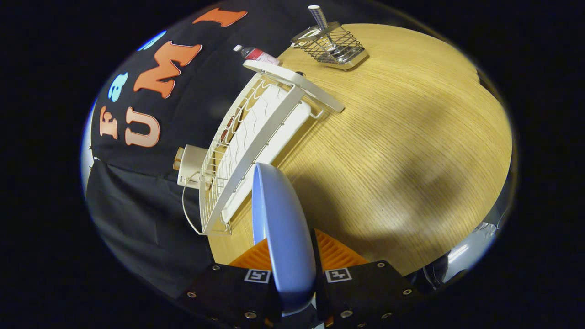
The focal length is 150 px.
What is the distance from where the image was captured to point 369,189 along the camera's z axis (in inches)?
4.88

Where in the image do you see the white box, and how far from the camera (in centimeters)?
[189, 165], 45.2 centimeters

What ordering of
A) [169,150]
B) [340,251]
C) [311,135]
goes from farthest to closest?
[169,150] → [311,135] → [340,251]

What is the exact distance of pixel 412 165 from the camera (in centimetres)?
10.0

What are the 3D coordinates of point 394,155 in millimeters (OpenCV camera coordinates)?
(88, -15, 114)

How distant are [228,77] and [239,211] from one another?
65.1 cm

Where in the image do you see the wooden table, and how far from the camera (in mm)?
(411, 160), 101 mm

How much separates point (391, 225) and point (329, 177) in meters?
0.087

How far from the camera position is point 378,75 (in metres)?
0.137

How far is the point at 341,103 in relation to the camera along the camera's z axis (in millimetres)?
174

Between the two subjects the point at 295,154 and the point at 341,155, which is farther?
the point at 295,154

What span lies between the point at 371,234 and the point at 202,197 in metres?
0.379

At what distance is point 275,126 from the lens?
15.1 cm

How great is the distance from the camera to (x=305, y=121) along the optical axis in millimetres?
199

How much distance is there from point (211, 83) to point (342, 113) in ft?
2.191

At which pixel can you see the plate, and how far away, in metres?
(281, 228), 0.084 metres

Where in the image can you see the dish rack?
(256, 137)

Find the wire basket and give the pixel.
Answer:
(331, 45)

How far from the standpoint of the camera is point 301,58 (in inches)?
12.56

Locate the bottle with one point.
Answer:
(255, 54)

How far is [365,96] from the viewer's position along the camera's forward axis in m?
0.148

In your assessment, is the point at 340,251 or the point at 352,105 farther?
the point at 352,105

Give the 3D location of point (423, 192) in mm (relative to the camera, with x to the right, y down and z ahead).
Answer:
(102, 20, 87)
